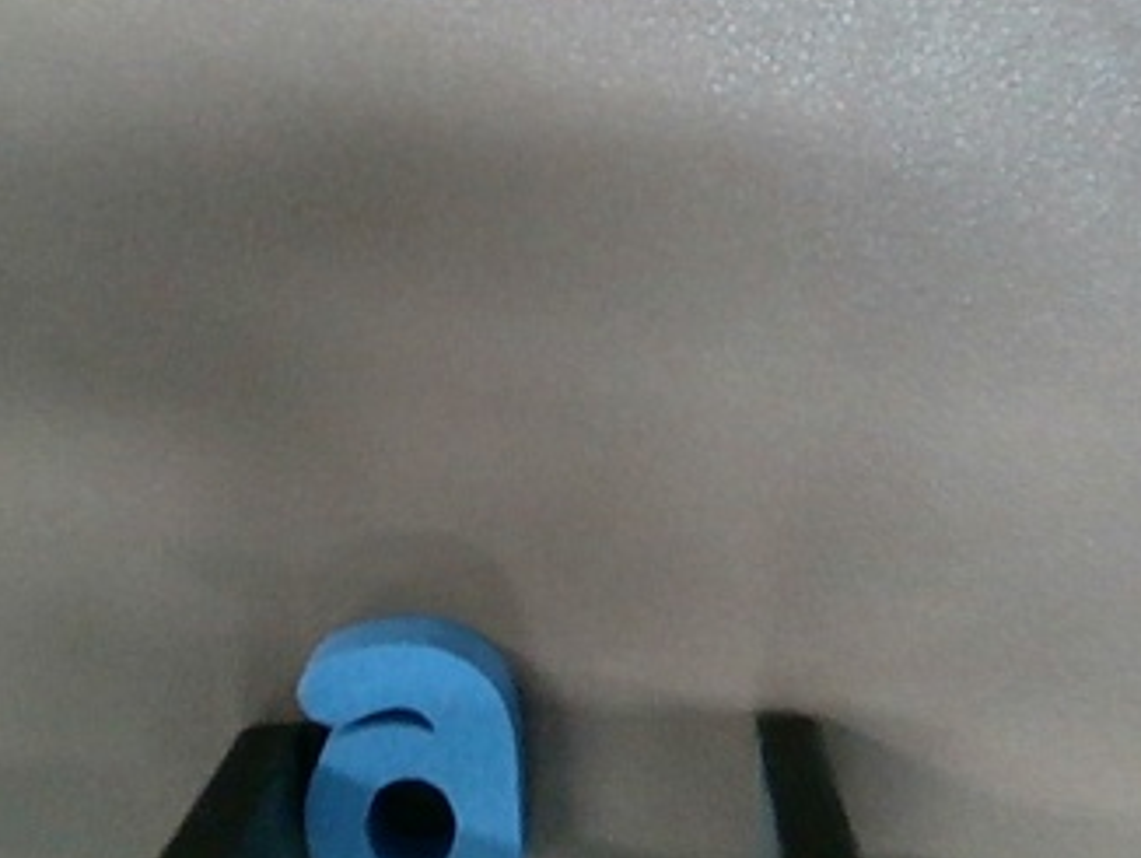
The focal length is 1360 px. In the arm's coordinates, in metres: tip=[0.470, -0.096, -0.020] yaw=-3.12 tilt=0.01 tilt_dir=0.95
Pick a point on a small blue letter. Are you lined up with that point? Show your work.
Small blue letter: pixel (414, 810)
Where the gripper would land: (530, 782)
Offset right in the image ~ -0.013 m
Offset up in the image ~ 0.002 m
Image right, in the arm's axes = (cos(yaw), sin(yaw)) = (cos(-3.12), sin(-3.12)) = (-1.000, -0.022)
Image up, in the arm's axes = (-sin(yaw), cos(yaw)) = (0.022, -1.000)
Move = offset right * image right + offset up * image up = -0.013 * (-1.000, -0.022) + 0.002 * (0.022, -1.000) = (0.013, -0.002) m
Goal = tip + move = (0.470, -0.096) + (0.013, -0.002) = (0.483, -0.098) m
Distance to move = sqrt(0.013**2 + (-0.002)**2) = 0.013 m
Lined up (within 0.02 m)? 0.013 < 0.02, so yes
